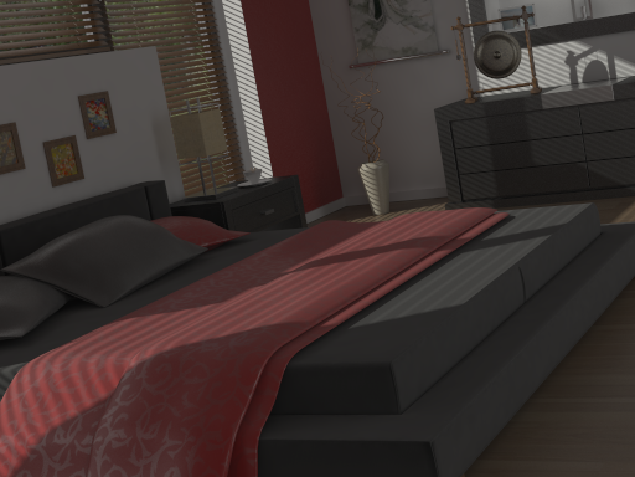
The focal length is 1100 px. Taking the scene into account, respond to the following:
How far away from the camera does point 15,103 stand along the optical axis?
15.6 feet

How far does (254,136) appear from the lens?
662 centimetres

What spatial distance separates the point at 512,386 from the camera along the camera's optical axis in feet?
9.16

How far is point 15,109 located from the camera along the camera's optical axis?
4.75 m

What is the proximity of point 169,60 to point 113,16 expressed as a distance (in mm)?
425

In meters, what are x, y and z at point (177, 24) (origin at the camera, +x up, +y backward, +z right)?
(1.22, -6.31, -0.79)

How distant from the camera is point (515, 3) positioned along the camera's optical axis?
6711mm

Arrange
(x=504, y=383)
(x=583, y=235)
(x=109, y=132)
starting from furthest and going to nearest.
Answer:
1. (x=109, y=132)
2. (x=583, y=235)
3. (x=504, y=383)

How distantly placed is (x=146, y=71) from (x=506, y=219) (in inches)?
87.9

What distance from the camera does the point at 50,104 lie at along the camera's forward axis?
16.2ft

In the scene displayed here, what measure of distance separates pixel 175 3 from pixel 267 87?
2.54 feet

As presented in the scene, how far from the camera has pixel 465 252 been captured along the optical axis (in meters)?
3.64

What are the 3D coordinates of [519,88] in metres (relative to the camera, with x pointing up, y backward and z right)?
(0.91, -6.57, 1.22)

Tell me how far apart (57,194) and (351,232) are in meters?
1.45

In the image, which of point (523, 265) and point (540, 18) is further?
point (540, 18)

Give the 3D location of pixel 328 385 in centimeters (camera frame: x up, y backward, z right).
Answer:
(-35, -266, 3)

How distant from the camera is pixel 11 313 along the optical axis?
11.7 feet

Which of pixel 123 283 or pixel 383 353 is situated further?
pixel 123 283

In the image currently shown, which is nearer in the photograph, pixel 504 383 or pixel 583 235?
pixel 504 383

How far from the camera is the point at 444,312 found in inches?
115

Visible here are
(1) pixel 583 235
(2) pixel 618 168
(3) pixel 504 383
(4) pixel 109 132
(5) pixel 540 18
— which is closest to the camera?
(3) pixel 504 383

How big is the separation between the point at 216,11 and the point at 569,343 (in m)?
3.94

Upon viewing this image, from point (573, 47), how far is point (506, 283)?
11.4 ft
